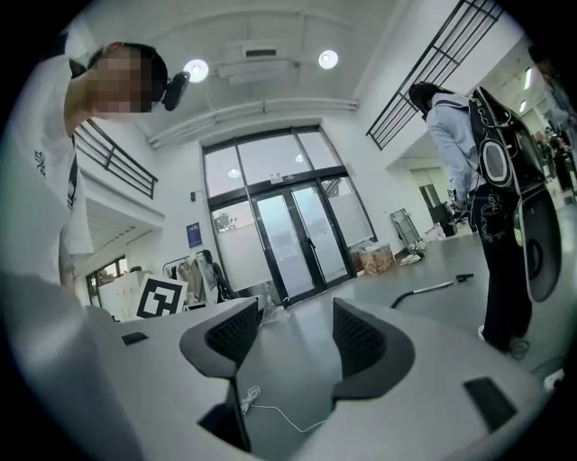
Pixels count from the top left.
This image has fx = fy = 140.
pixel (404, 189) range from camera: 331.9 cm.
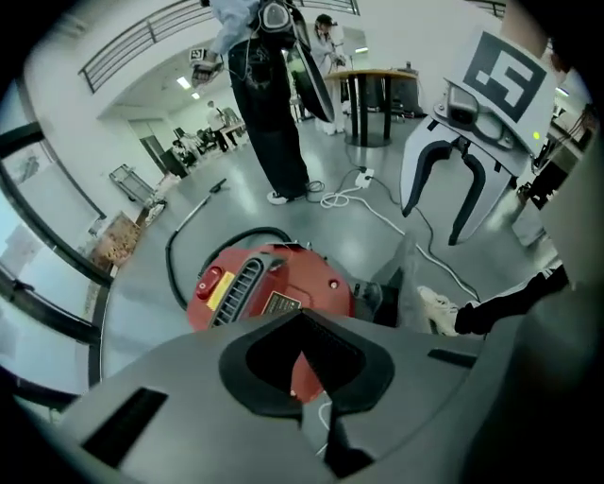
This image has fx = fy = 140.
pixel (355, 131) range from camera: 156.6 cm.
